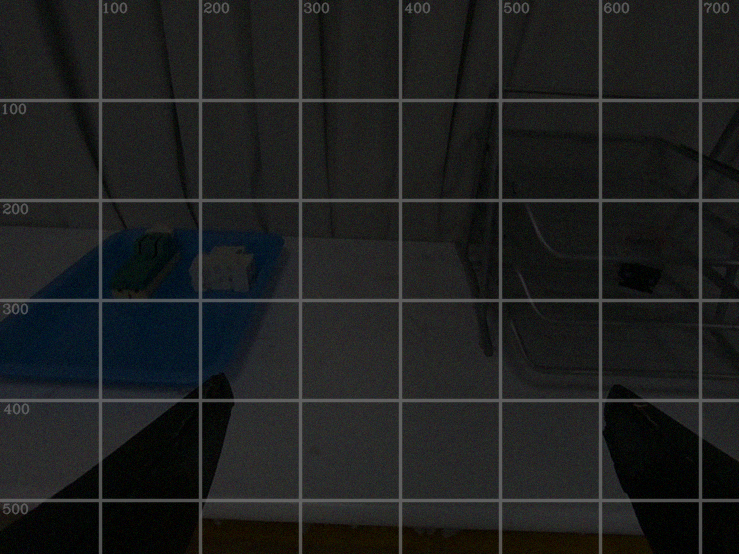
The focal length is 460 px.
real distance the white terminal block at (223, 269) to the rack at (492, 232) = 0.341 metres
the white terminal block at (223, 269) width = 0.086 metres
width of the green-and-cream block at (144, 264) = 0.057 metres
